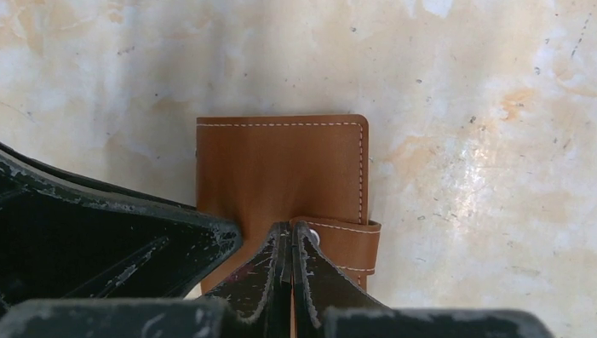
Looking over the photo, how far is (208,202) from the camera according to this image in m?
0.164

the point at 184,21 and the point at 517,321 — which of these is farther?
the point at 184,21

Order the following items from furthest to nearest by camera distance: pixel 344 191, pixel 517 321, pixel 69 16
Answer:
1. pixel 69 16
2. pixel 344 191
3. pixel 517 321

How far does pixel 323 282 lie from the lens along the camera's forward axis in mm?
85

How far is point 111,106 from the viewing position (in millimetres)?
179

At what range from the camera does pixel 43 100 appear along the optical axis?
18.4 cm

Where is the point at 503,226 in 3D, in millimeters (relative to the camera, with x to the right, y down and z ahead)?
(92, 26, 163)

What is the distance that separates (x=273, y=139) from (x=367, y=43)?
0.058 metres

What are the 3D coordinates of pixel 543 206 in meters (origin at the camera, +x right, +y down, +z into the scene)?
(0.108, 0.016, 0.159)

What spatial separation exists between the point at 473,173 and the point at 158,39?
15.5 cm

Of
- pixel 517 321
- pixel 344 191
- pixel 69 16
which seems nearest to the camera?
pixel 517 321

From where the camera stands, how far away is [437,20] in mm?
155

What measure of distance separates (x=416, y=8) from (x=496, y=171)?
0.255 feet

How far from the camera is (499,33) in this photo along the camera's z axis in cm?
15.3

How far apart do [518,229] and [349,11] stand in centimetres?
12.2

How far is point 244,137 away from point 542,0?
134 millimetres

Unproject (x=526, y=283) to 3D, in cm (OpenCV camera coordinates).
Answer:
(10.4, 5.3, 16.5)

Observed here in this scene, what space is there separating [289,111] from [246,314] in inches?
4.56

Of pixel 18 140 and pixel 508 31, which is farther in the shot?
pixel 18 140

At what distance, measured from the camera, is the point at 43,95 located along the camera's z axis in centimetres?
18.3

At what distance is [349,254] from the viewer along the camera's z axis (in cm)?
15.5

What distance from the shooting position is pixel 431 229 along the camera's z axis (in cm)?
16.7

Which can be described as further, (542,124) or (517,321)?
(542,124)
